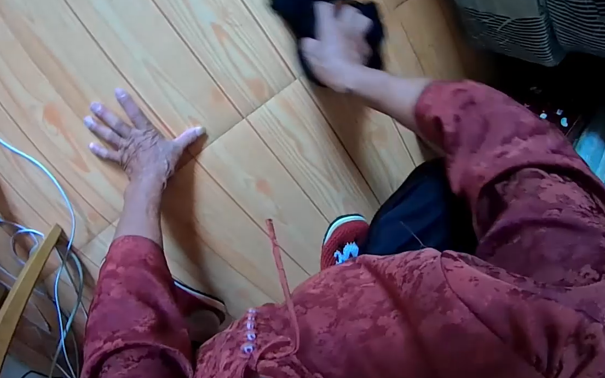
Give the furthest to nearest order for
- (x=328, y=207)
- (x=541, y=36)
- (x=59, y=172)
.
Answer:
(x=328, y=207), (x=59, y=172), (x=541, y=36)

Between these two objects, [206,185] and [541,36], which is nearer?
[541,36]

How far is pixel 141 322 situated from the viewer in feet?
0.916

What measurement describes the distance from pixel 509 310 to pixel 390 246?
24.8 cm

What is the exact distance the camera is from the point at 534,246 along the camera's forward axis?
0.599 ft

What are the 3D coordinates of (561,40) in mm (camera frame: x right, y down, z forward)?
(365, -181, 327)

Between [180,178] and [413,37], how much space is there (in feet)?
1.511

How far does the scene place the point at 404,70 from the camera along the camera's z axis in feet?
1.756

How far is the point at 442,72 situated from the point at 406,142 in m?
0.153

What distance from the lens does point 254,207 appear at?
583mm

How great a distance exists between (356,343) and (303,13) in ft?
1.352

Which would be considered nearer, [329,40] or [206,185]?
[329,40]

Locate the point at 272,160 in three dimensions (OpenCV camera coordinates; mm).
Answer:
(-49, -47, 554)

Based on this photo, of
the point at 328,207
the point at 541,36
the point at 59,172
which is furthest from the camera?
the point at 328,207

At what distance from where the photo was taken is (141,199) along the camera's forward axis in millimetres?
385

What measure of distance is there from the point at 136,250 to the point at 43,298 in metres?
0.457

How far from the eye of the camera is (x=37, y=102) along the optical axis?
0.380 m

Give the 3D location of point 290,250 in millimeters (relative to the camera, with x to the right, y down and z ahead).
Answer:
(-23, 122, 654)

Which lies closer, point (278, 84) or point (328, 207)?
point (278, 84)

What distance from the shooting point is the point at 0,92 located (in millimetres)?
347

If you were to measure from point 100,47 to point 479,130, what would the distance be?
1.581ft

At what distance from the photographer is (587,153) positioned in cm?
35.5

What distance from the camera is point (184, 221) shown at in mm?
555
